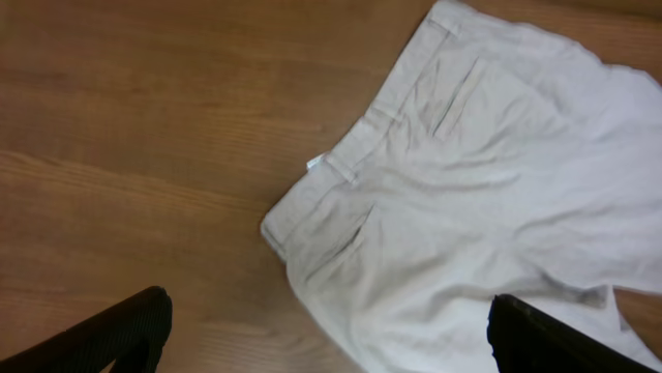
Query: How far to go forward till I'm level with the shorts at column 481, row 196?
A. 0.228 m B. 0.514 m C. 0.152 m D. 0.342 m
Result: D.
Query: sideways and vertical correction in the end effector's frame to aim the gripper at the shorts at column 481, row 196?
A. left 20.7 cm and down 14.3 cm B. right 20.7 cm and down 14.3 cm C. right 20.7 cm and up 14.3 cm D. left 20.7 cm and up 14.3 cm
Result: B.
